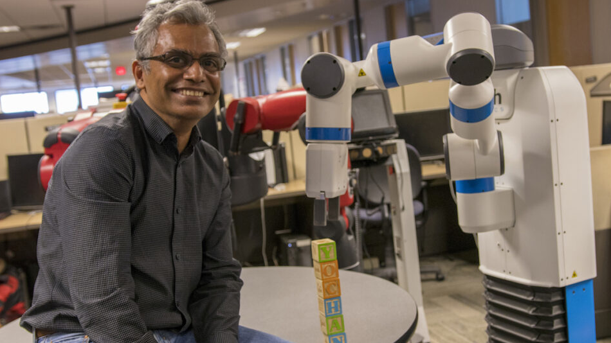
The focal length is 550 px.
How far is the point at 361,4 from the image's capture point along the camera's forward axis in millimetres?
8616

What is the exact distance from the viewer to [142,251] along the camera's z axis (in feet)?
3.84

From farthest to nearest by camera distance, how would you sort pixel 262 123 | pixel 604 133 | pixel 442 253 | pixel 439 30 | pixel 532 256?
pixel 439 30 → pixel 442 253 → pixel 604 133 → pixel 262 123 → pixel 532 256

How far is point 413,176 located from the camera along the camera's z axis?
3306 millimetres

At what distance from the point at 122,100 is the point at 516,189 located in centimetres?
167

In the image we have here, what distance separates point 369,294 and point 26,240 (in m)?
2.97

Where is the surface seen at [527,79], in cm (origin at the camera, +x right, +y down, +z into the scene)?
(58, -24, 142)

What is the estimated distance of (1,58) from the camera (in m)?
9.16

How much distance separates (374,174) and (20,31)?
272 inches

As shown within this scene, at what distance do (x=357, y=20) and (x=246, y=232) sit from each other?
392 centimetres

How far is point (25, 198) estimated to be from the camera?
141 inches

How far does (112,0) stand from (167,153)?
6000mm

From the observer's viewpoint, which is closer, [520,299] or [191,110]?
[191,110]

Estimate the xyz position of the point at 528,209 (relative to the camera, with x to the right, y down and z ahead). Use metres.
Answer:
(0.59, 0.10, 1.45)

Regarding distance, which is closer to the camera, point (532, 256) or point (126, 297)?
point (126, 297)

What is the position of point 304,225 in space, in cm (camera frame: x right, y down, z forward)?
(-1, 40, 399)

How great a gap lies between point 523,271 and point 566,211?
21 cm

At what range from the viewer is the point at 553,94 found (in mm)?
1366

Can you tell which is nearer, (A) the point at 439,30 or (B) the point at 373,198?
(B) the point at 373,198

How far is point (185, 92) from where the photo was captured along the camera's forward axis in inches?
47.5

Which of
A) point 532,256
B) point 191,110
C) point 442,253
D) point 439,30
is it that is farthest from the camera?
point 439,30

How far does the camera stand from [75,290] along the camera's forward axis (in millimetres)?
1059

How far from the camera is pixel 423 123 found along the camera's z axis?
3.88 metres
